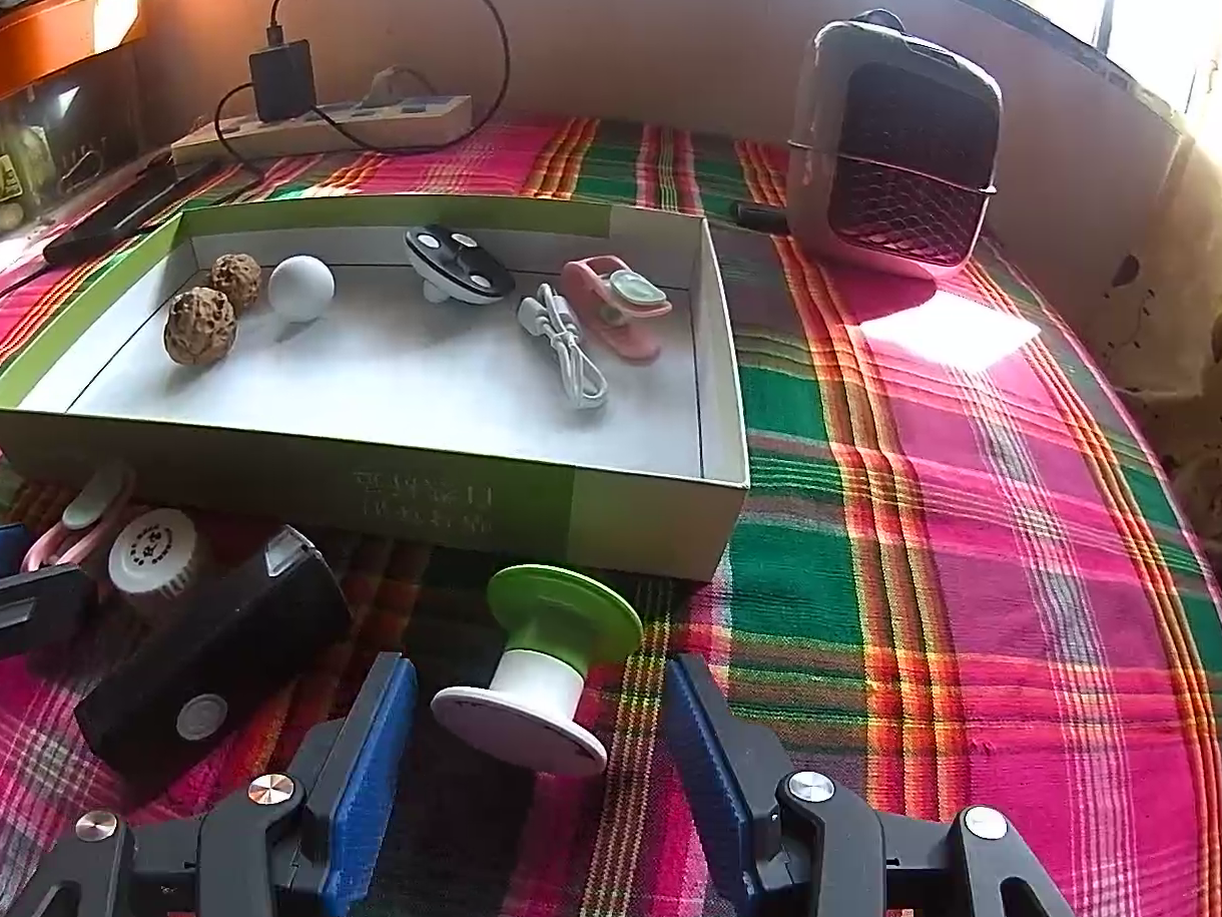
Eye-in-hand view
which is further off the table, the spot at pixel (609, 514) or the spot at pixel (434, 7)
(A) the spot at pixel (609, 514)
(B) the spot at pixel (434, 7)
B
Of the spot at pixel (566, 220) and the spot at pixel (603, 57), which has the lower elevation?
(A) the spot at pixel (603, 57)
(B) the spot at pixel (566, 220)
B
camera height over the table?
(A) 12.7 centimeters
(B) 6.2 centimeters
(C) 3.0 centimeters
A
